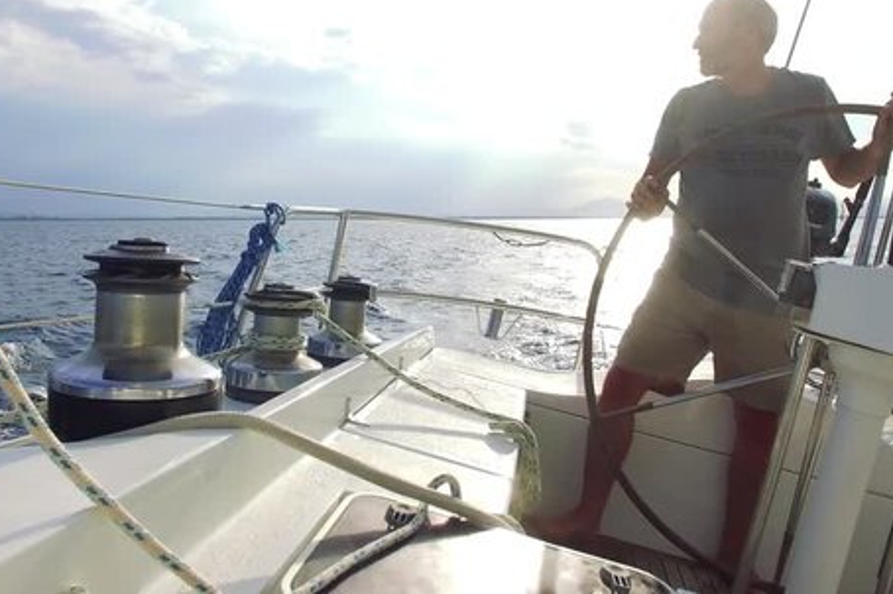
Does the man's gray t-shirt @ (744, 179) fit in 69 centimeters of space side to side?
yes
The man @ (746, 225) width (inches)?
20.2 inches
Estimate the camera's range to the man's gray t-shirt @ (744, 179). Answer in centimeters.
284.3 centimeters
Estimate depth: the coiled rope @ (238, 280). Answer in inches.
125.2 inches
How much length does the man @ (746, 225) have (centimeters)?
161.6 centimeters
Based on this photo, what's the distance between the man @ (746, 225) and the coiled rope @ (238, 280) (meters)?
1.584 meters
